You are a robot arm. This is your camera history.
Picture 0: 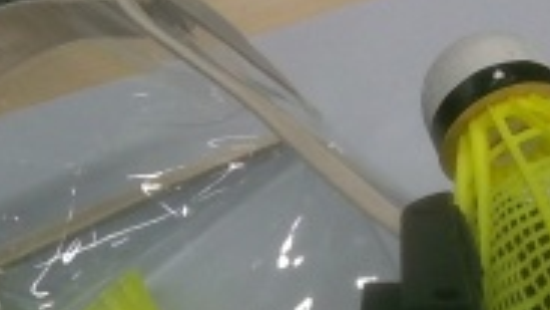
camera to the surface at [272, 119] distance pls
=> Its depth is about 7.2 inches.
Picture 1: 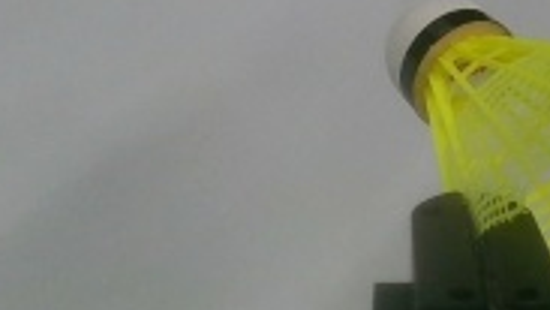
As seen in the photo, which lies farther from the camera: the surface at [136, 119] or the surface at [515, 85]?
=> The surface at [136, 119] is deeper.
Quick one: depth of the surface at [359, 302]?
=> It's roughly 8.8 inches from the lens.
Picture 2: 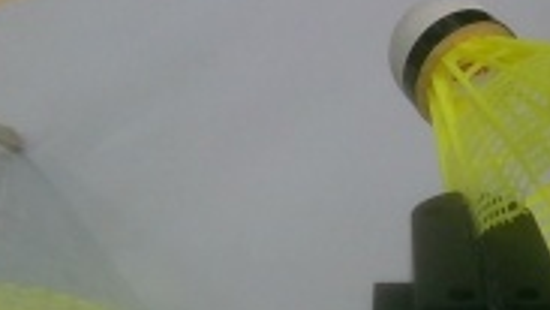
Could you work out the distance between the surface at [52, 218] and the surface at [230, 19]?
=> Close to 5.8 inches.
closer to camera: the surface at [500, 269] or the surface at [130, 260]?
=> That would be the surface at [500, 269].
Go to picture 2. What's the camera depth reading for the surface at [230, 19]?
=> Approximately 15.3 inches.
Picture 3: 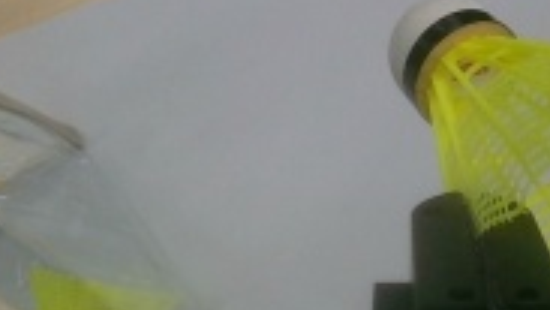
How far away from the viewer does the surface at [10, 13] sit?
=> Depth: 16.8 inches.
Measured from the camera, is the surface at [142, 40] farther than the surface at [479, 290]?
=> Yes.
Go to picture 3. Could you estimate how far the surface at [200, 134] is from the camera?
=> It's about 14.8 inches away.
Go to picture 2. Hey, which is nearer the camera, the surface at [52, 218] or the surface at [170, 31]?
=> It looks like the surface at [52, 218] is nearer.
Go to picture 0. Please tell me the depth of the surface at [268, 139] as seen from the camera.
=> It's 15.6 inches away.
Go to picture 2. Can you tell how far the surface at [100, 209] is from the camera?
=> I'd say 13.0 inches.
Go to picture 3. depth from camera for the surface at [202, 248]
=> Estimated at 13.6 inches.
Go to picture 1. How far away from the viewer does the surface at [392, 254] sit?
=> Roughly 9.2 inches from the viewpoint.
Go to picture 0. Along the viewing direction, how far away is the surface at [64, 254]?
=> I'd estimate 14.5 inches.
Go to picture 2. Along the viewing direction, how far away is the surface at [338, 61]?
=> Roughly 15.1 inches from the viewpoint.
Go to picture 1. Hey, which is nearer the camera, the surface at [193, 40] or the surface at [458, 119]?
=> The surface at [458, 119], it seems.
